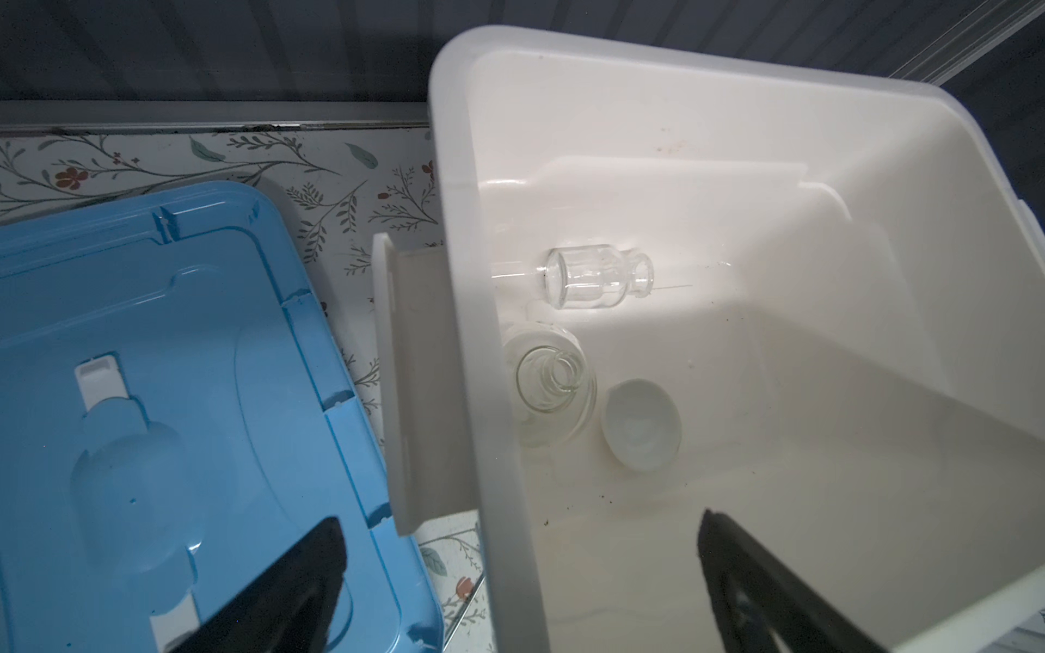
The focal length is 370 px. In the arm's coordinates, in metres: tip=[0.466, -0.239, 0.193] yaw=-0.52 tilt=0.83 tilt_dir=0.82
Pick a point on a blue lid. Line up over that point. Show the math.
Blue lid: at (161, 491)
Going straight down, the gripper lands at: (512, 533)
Gap right in the image ≈ -0.170 m
Gap up in the image ≈ 0.005 m
Image right, in the arm's axes = (cos(yaw), sin(yaw)) = (cos(-0.52), sin(-0.52)) = (0.868, -0.497)
Image up, in the arm's axes = (-sin(yaw), cos(yaw)) = (0.497, 0.868)
Move = gap right × image right + gap up × image up = -0.170 × (0.868, -0.497) + 0.005 × (0.497, 0.868) = (-0.145, 0.089) m
New position = tip + move = (0.466, -0.239) + (-0.145, 0.089) = (0.321, -0.150) m
Distance to move = √((-0.145)² + 0.089²) = 0.170 m
Already lined up (within 0.02 m)? 0.170 ≥ 0.02, so no
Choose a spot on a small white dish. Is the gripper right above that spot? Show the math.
Small white dish: at (658, 441)
Going straight down, the gripper lands at: (512, 533)
Gap right in the image ≈ 0.158 m
Gap up in the image ≈ 0.033 m
Image right, in the arm's axes = (cos(yaw), sin(yaw)) = (cos(-0.52), sin(-0.52)) = (0.868, -0.497)
Image up, in the arm's axes = (-sin(yaw), cos(yaw)) = (0.497, 0.868)
Move = gap right × image right + gap up × image up = 0.158 × (0.868, -0.497) + 0.033 × (0.497, 0.868) = (0.154, -0.050) m
New position = tip + move = (0.466, -0.239) + (0.154, -0.050) = (0.620, -0.289) m
Distance to move = √(0.154² + (-0.050)²) = 0.162 m
Lined up (within 0.02 m)? 0.162 ≥ 0.02, so no
